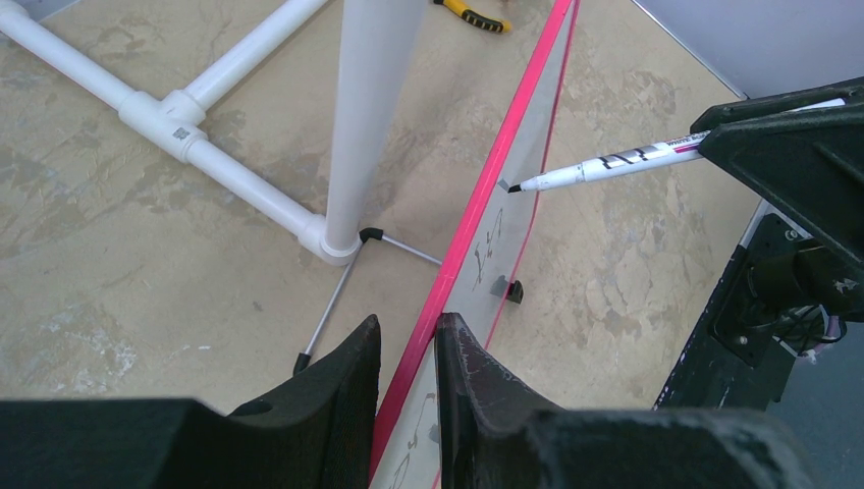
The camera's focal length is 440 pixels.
Input: How far from the camera would you say the marker is, in millimeters?
Output: 178 mm
Input: do i go right to grab the marker?
Output: Yes
